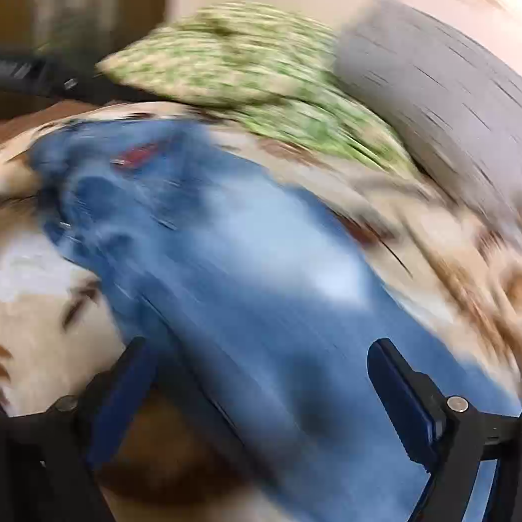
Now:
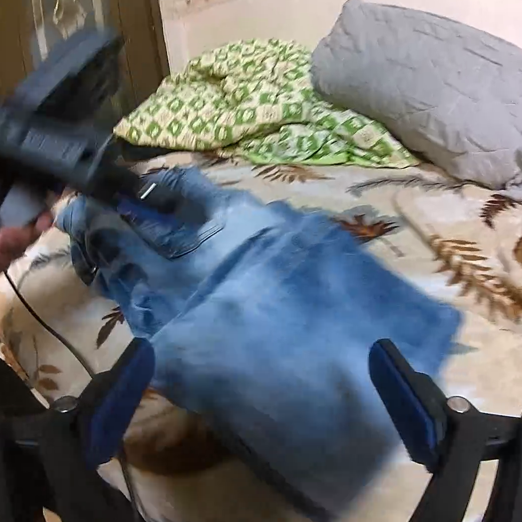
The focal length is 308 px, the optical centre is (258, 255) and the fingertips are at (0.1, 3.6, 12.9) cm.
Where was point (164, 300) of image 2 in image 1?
[161, 285]
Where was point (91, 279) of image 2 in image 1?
[59, 237]
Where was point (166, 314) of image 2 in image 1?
[163, 305]
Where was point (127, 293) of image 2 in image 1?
[110, 267]
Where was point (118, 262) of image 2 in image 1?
[106, 225]
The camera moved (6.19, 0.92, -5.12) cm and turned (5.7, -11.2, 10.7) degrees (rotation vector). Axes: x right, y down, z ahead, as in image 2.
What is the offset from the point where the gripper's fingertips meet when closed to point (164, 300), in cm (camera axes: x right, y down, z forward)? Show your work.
In image 1: (161, 285)
Lens distortion: small
Without the rotation = (161, 285) rotated by (-5.7, 11.2, -10.7) degrees = (233, 326)
Disparity in x = 233 - 164 = 69 px
Pixels from centre = 233 - 258 = -25 px
Depth = (focal length * move right - pixels from centre * move ahead) / disparity = (308 * 6.19 - (-25) * (-5.12)) / 69 = (1906.52 - 128) / 69 = 1778.52 / 69 = 25.8 cm
Right of the camera: about -8.2 cm
Down from the camera: about 3.9 cm
From the fingertips = (right, down, depth) - fingertips = (-8.2, 3.9, 25.8) - (0.1, 3.6, 12.9) = (-8.3, 0.3, 12.9) cm
Between the fingers? no
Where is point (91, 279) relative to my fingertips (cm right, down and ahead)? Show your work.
In image 1: (59, 237)
Lens distortion: too large to triangulate
Depth: about 31.0 cm
Right of the camera: about -18.9 cm
Down from the camera: about 2.8 cm
From the fingertips = (right, down, depth) - fingertips = (-18.9, 2.8, 31.0) - (0.1, 3.6, 12.9) = (-19.0, -0.8, 18.1) cm
Between the fingers? no
